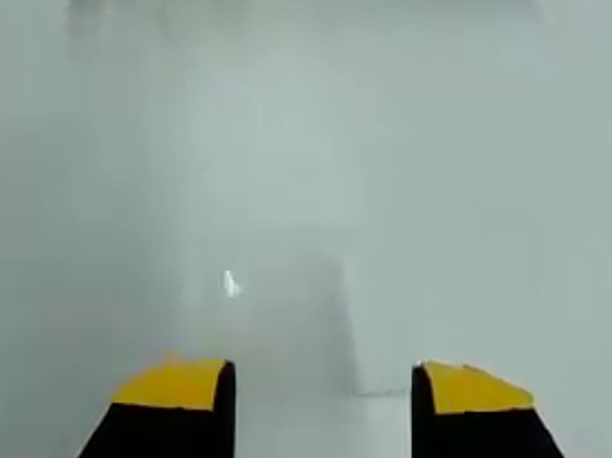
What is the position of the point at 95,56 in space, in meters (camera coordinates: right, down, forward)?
(-0.085, -0.066, 0.163)

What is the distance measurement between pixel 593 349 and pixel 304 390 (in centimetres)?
13.7

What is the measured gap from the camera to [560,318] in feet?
0.606

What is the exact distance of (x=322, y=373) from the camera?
0.526 ft

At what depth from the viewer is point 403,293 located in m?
0.172

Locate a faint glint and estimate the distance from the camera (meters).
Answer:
(230, 280), 0.160 meters

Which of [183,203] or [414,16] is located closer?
[183,203]

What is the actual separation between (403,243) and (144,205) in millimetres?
97

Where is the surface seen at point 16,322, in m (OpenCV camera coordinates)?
(-0.102, 0.037, 0.140)

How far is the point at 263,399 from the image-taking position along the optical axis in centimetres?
15.4

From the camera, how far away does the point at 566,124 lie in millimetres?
206

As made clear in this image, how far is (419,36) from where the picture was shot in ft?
0.646

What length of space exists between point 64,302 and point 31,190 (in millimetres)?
43

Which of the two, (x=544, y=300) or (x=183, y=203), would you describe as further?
(x=544, y=300)

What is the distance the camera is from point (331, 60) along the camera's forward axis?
18.4cm

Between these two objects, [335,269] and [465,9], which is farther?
[465,9]

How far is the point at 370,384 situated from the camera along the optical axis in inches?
6.41

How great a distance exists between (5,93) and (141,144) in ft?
0.211
